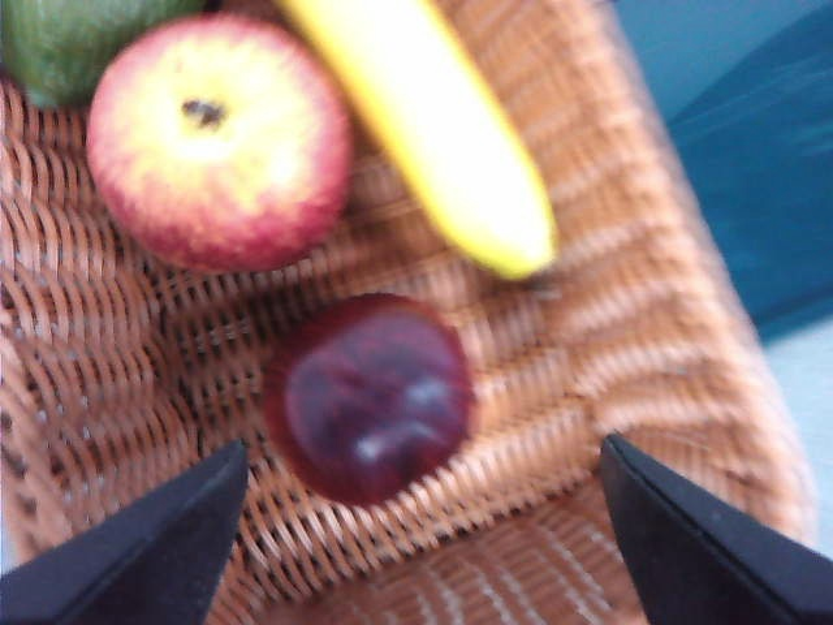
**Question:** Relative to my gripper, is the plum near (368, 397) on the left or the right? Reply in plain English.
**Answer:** Easy: left.

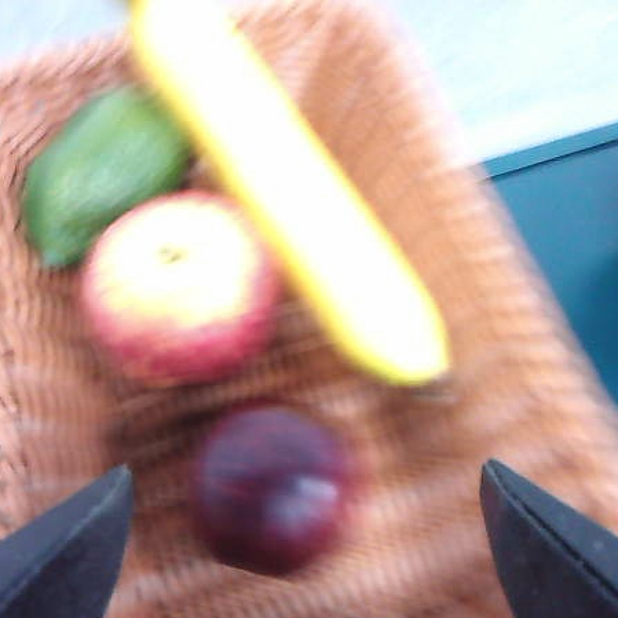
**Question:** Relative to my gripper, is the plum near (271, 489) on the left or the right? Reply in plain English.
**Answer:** Easy: left.

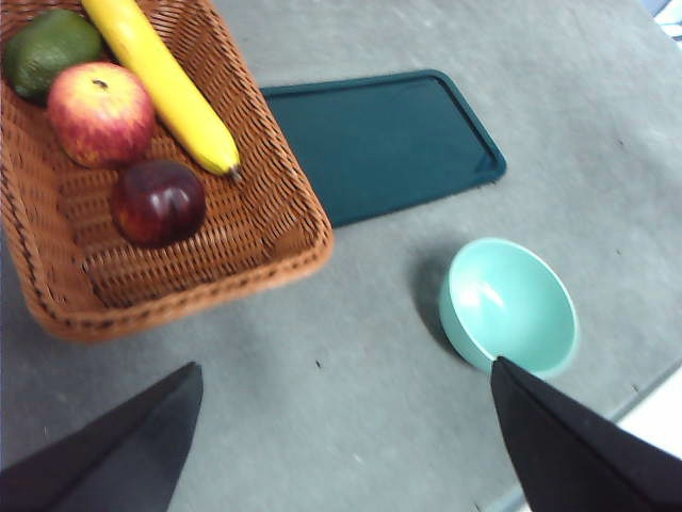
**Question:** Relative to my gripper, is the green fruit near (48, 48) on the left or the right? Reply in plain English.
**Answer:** Easy: left.

